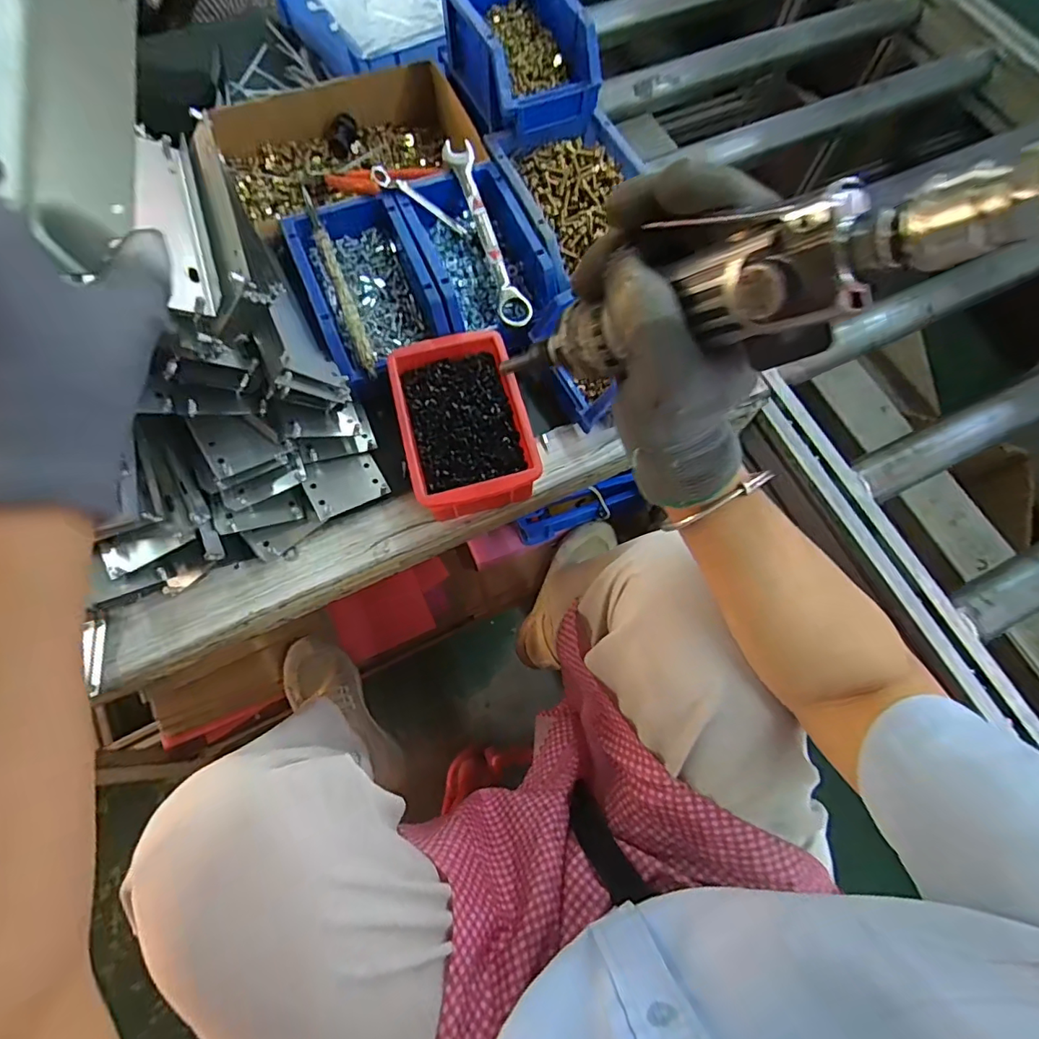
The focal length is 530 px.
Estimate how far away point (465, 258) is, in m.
0.455
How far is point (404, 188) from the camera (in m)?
0.478
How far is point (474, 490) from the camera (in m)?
0.414
